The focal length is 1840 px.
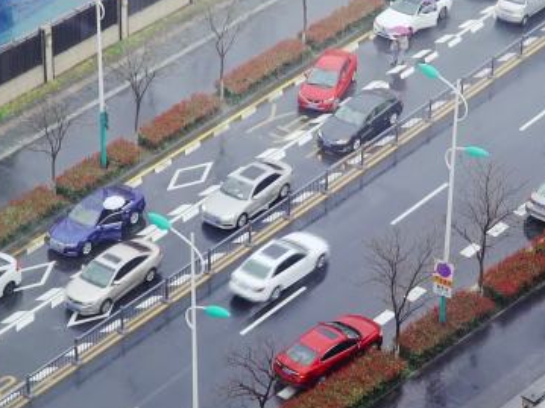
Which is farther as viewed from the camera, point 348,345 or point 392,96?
point 392,96

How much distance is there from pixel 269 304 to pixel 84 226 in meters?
7.85

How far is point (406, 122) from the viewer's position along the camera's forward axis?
75.6 meters

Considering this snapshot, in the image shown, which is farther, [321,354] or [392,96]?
[392,96]

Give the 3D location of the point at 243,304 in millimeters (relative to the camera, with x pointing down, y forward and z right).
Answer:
(3642, 66933, -1046)

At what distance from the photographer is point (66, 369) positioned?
64.1m

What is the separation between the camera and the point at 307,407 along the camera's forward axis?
6121cm

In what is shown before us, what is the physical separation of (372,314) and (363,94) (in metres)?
12.7

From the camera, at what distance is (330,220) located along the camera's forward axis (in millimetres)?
70991

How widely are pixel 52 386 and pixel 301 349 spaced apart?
863cm

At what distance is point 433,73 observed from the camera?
6250 cm

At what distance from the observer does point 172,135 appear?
75.4 m

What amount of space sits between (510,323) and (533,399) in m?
6.39

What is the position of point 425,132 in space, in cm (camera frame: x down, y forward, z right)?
(-295, 7563, 633)

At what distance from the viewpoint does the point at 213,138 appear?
2986 inches

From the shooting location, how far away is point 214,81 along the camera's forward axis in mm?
79195

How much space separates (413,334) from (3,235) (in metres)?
16.3

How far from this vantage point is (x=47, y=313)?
66893 millimetres

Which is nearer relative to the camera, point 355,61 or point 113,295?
point 113,295

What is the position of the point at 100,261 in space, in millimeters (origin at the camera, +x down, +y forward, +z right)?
(2081, 66712, -6189)

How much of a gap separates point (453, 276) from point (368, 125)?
10.1 meters
